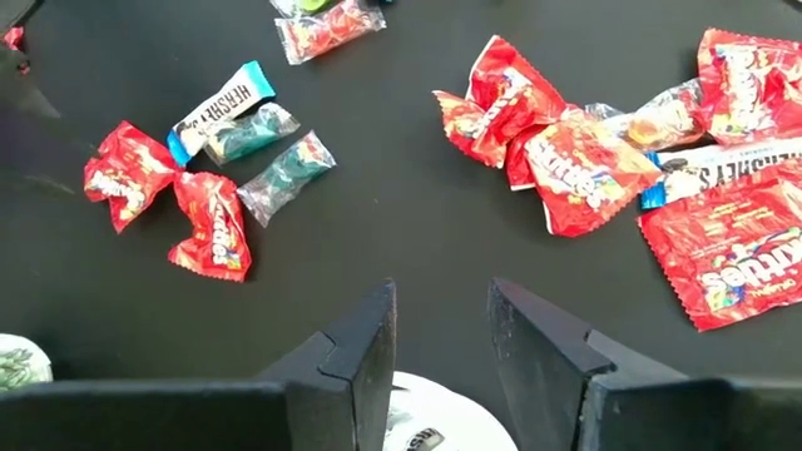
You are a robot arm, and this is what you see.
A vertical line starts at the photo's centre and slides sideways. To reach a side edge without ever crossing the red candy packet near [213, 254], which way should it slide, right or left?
Right.
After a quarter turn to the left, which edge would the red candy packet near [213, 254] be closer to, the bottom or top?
Bottom.
